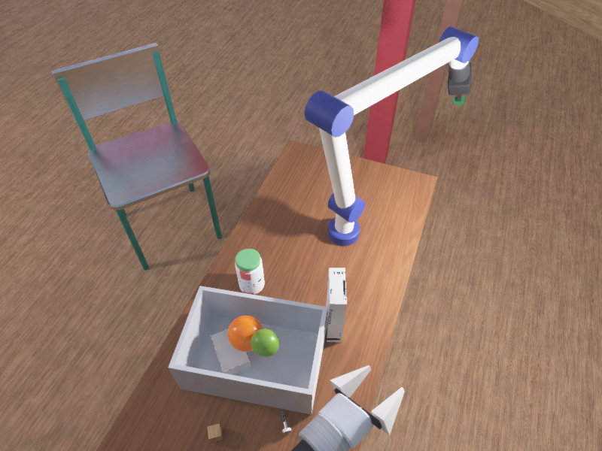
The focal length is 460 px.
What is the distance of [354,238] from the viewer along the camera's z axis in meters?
1.283

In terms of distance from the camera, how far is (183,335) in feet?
3.264

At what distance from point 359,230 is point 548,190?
1733 millimetres

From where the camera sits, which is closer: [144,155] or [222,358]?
[222,358]

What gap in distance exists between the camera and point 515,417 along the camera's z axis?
1769 millimetres

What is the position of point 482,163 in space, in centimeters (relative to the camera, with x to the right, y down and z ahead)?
(104.8, -35.8, 267.2)

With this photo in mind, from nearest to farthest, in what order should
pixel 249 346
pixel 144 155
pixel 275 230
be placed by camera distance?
pixel 249 346 → pixel 275 230 → pixel 144 155

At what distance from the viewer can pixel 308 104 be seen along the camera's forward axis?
35.89 inches

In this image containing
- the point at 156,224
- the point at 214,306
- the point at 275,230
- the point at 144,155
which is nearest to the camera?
the point at 214,306

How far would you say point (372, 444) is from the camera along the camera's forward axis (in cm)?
171.1

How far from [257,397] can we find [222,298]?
9.29 inches

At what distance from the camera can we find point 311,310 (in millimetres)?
1045

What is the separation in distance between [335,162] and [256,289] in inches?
15.23

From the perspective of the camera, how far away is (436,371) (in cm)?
188.6

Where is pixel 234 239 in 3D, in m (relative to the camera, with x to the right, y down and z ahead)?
(-0.189, 0.039, 1.313)

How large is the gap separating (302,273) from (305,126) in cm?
182.0

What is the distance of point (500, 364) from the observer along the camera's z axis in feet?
6.242

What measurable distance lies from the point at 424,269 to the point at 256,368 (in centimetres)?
133.6

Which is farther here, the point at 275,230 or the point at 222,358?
the point at 275,230

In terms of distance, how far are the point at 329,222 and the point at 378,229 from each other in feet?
0.472

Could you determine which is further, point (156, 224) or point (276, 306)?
point (156, 224)

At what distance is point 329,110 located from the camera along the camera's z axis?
887 millimetres

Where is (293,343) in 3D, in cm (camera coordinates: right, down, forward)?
(-1.9, 28.3, 110.6)
